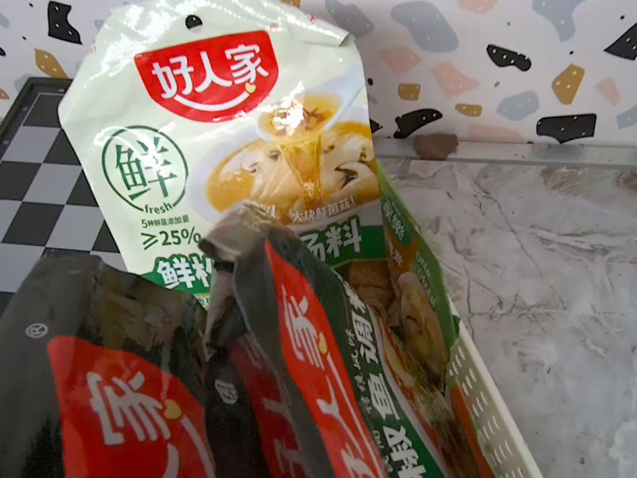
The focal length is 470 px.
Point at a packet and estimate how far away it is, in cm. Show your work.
Location: (212, 110)
Opposite edges: (83, 166), (367, 107)
Span in pixels = √((367 - 83)² + (166 - 107)²) = 290 px
True span ≈ 17.5 cm
Distance = focal length × true span / span in pixels = 470 × 17.5 / 290 = 28.4 cm
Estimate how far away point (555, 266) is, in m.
0.406
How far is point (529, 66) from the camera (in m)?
0.416
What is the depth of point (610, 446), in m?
0.341
